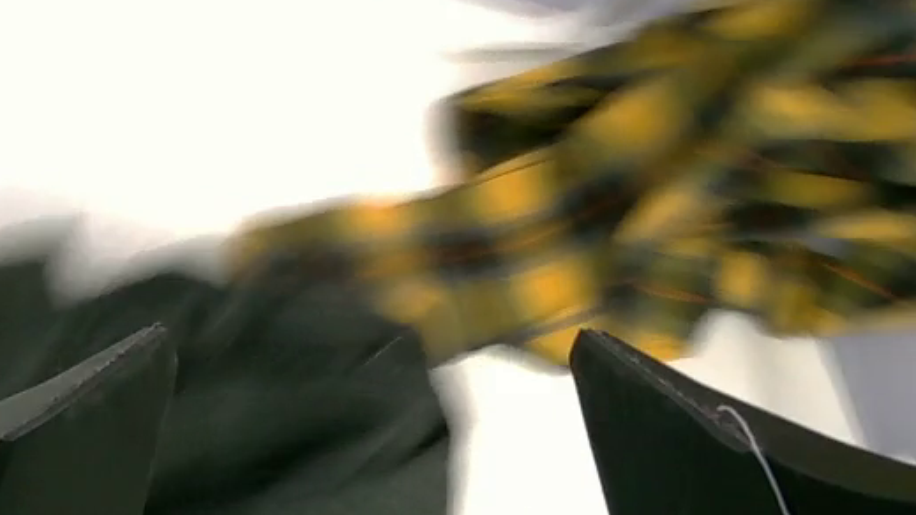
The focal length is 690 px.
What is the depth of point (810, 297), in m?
0.689
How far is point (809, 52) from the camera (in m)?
0.393
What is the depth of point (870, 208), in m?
0.566
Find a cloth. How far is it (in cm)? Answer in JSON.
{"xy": [742, 156], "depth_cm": 46.8}
